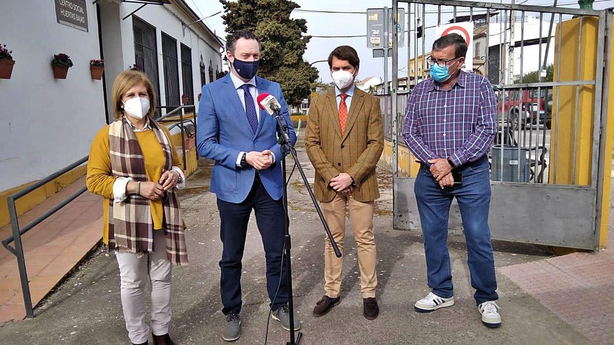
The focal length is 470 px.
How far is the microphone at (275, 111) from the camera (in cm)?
255.9
